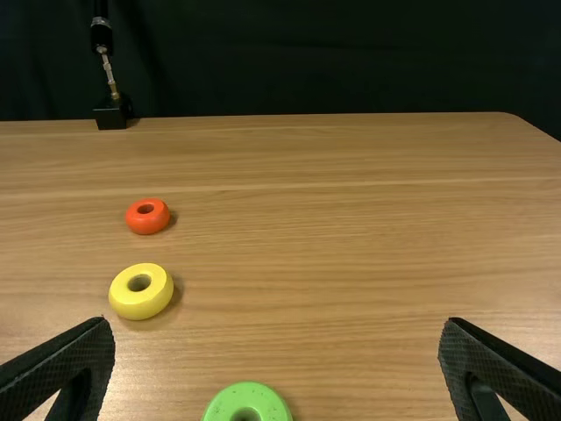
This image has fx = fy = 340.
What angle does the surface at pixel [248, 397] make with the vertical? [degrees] Approximately 87°
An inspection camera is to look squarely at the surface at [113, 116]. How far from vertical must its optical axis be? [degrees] Approximately 75°
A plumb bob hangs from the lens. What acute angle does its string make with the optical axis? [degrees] Approximately 53°
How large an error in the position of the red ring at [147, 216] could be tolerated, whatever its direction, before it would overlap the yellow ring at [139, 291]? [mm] Approximately 61 millimeters
